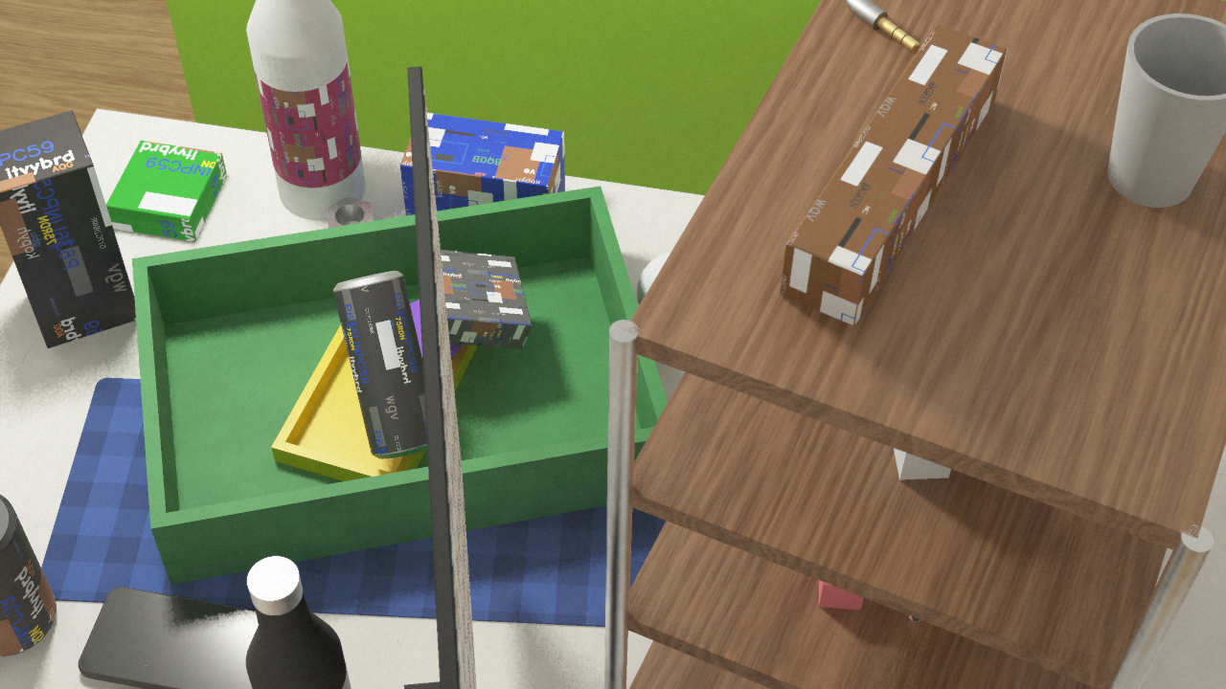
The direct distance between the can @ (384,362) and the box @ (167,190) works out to 0.3 m.
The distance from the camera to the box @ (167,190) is 1.5 m.
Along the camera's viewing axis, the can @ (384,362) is 1.3 m out.
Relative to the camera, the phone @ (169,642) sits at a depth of 1.2 m.
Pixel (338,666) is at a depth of 1.1 m.
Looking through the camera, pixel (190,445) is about 1.4 m away.
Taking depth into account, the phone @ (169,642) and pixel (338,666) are 0.2 m apart.
